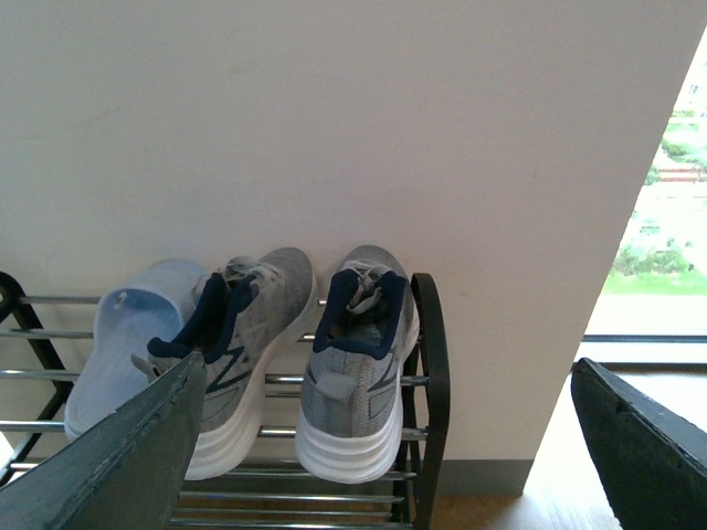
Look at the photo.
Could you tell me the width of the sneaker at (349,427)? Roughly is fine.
approx. 7 centimetres
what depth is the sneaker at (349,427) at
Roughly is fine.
approx. 32 centimetres
